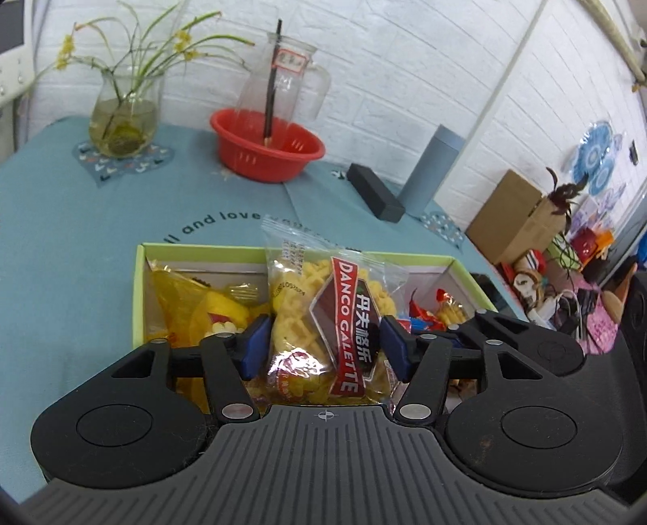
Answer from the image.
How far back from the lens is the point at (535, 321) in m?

0.650

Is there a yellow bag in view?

Yes.

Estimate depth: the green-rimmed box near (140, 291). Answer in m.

0.125

